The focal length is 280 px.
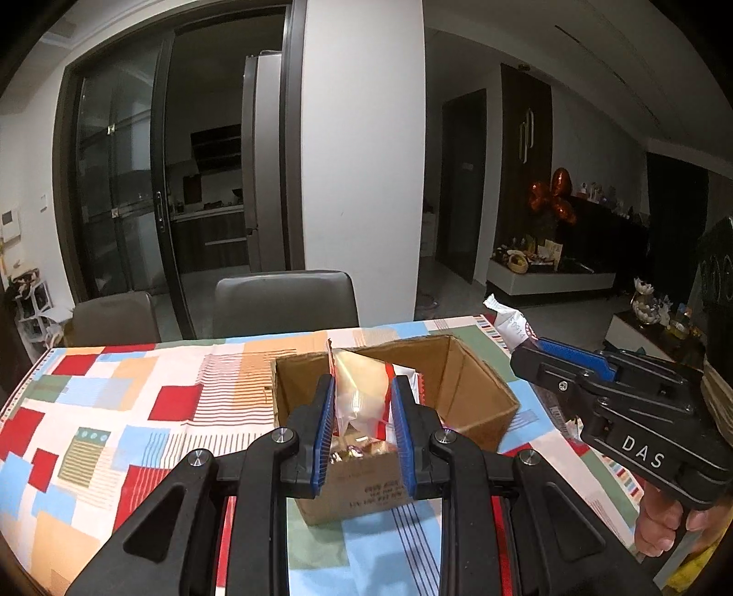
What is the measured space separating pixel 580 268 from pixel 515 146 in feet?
4.863

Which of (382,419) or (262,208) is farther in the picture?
(262,208)

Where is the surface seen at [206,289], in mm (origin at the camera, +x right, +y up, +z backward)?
(-1642, 239, -2634)

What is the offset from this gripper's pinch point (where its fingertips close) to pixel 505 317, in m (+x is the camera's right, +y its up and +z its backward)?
(0.080, 0.031, -0.014)

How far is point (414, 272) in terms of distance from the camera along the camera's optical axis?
1501 mm

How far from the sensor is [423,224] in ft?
11.221

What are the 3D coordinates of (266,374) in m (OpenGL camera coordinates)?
(-0.185, -0.119, -0.508)

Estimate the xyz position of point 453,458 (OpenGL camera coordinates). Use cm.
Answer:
(2.5, -4.1, -6.9)

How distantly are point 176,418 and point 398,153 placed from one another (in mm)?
1326

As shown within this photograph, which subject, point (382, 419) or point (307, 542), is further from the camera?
point (307, 542)

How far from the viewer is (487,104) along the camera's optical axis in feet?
6.408

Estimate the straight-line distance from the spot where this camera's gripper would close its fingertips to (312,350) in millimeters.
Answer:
467

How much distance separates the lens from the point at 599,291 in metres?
2.593

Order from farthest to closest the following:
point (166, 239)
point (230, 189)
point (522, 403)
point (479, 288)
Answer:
1. point (230, 189)
2. point (479, 288)
3. point (166, 239)
4. point (522, 403)

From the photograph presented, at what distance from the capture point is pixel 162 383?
45.3cm

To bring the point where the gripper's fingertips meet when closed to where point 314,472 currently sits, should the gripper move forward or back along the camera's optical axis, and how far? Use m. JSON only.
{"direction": "back", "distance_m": 0.060}

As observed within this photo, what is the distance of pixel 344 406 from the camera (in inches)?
4.52

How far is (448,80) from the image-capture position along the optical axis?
240.1 cm

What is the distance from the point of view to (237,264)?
310.5cm

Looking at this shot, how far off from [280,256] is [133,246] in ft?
3.047

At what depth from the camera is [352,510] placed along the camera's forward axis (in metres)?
0.254

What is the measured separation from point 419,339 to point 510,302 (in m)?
2.392

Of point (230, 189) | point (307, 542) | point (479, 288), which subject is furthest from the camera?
point (230, 189)

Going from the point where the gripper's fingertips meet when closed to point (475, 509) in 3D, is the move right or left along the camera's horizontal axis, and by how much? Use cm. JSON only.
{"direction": "right", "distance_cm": 2.6}

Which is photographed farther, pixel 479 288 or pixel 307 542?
pixel 479 288

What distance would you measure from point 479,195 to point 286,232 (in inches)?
82.44

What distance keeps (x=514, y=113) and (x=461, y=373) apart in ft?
8.600
